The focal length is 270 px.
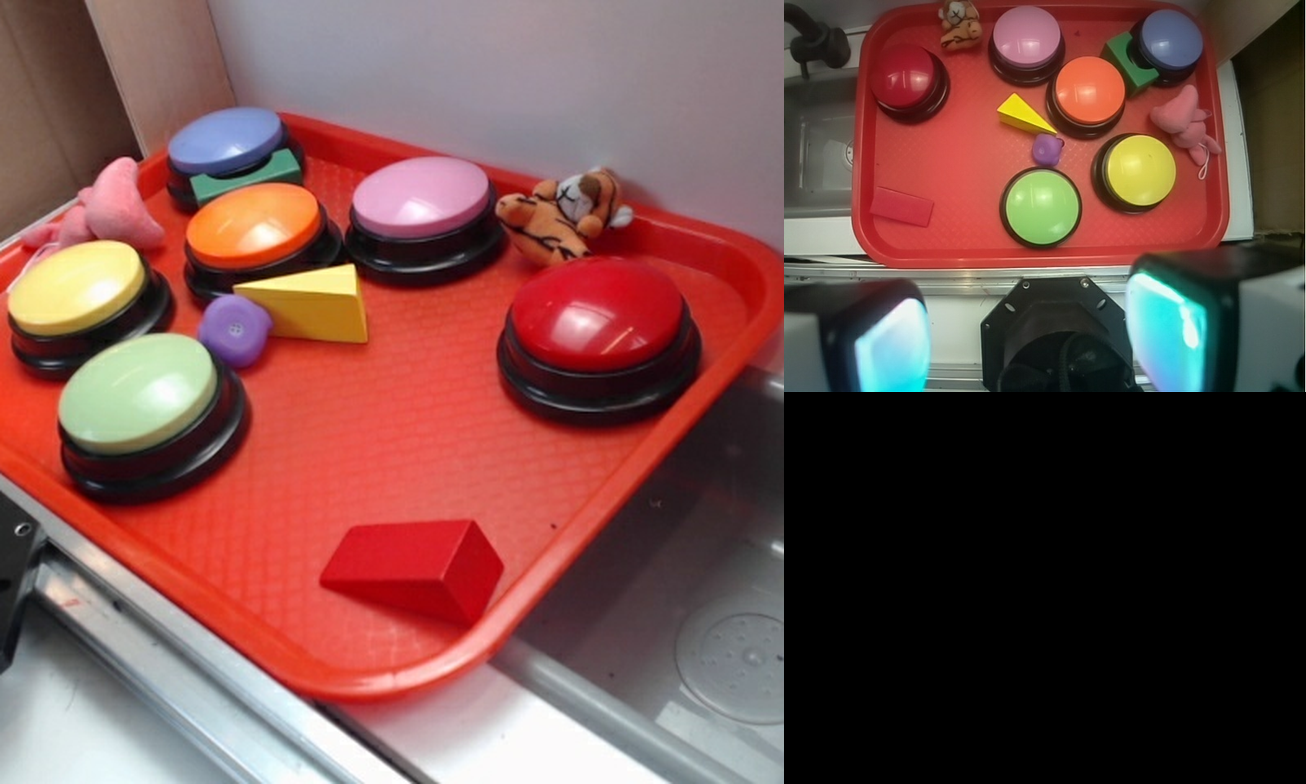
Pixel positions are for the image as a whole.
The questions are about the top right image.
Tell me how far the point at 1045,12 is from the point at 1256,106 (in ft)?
0.926

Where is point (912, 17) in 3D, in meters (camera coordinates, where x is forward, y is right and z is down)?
(0.294, -0.138, -0.211)

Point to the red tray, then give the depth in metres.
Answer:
[981,236], 0.293 metres

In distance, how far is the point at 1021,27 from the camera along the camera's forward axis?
274 mm

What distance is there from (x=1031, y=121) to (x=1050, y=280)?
16.2cm

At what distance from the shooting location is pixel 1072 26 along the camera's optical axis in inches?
12.05

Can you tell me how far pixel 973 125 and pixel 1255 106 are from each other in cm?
35.0

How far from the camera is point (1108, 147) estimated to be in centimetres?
27.7

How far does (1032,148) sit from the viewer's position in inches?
11.28

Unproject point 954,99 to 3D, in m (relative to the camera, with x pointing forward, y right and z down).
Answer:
(0.302, -0.087, -0.113)

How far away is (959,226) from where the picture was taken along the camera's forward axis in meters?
0.293

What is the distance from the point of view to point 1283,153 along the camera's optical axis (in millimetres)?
277

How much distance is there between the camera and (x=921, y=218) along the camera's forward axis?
0.289 meters

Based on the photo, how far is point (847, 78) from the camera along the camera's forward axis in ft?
1.009

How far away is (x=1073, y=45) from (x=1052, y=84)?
0.069 m
